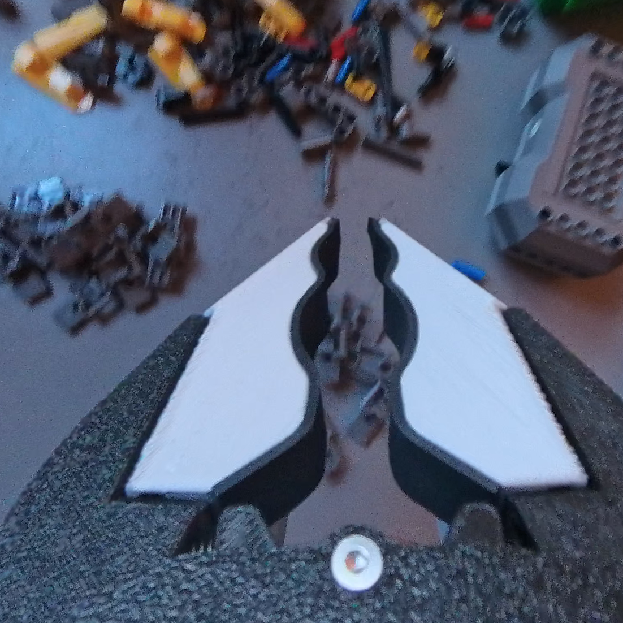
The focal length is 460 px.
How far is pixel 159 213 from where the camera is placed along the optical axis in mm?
214

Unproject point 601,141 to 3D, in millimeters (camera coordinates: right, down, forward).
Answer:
(127, -75, 179)

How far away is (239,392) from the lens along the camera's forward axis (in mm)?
81

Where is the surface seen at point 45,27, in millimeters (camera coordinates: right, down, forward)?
(-127, -139, 225)

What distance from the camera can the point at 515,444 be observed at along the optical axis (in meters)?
0.068

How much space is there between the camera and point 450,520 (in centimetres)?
7.4

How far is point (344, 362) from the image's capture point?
0.700ft

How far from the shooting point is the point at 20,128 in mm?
223

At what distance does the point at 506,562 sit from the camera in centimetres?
5.2

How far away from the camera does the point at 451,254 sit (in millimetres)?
216

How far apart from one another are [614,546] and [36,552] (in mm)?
72

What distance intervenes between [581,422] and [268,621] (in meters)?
0.053

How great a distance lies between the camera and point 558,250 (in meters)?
0.182

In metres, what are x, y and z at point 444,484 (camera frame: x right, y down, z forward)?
(0.021, 0.026, 0.070)
